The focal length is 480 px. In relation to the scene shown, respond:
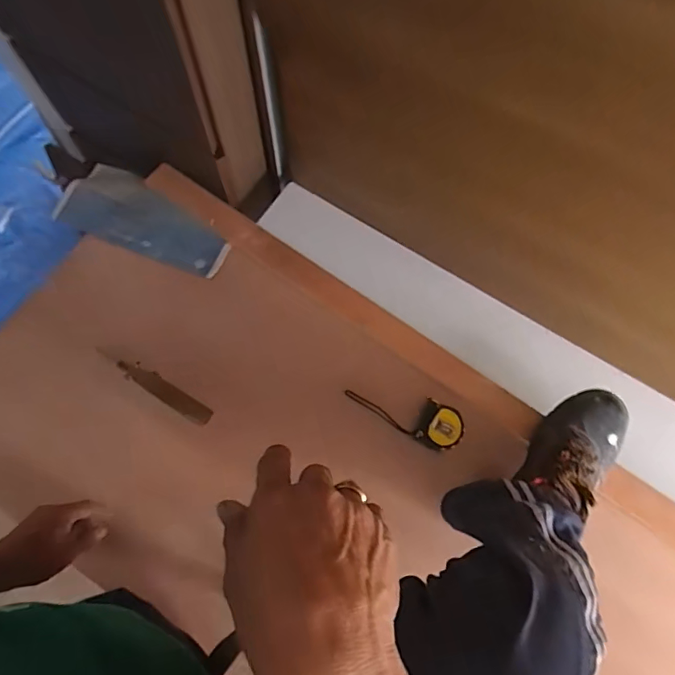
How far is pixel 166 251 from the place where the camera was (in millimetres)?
823

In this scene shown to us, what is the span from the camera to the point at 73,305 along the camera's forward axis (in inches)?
32.27

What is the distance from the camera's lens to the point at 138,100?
0.789m

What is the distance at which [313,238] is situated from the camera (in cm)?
94.5

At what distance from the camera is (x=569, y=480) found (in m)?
0.615

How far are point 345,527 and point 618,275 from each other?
72.4 centimetres

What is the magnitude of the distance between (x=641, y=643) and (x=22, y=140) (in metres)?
2.167

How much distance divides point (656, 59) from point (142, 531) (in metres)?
0.922

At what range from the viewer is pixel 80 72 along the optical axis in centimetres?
79.4

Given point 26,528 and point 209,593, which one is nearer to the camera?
point 26,528

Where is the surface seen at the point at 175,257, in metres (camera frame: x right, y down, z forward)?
(-0.277, -0.137, 0.823)

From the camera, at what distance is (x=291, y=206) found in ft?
3.012

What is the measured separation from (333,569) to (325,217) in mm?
759

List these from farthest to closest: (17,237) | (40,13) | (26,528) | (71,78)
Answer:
1. (17,237)
2. (71,78)
3. (40,13)
4. (26,528)

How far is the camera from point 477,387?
773mm

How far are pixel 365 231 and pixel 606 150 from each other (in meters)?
0.408

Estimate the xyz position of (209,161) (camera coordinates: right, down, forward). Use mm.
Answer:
(-248, -340, 929)

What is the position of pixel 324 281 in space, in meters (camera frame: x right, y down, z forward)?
(-0.023, -0.096, 0.821)

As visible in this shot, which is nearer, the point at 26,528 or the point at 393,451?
the point at 26,528

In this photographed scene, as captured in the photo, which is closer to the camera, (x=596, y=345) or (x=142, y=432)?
(x=142, y=432)

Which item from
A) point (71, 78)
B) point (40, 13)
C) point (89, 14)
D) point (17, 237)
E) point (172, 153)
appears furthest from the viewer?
point (17, 237)

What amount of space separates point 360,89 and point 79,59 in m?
0.475

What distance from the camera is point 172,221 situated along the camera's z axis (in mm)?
833
